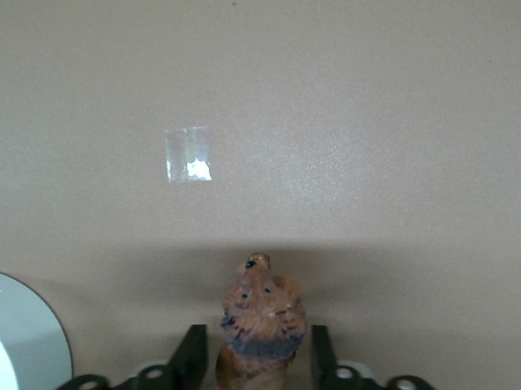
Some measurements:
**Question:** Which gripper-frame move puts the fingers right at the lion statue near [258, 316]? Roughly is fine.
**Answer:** right 0 inches, up 1 inch, back 2 inches

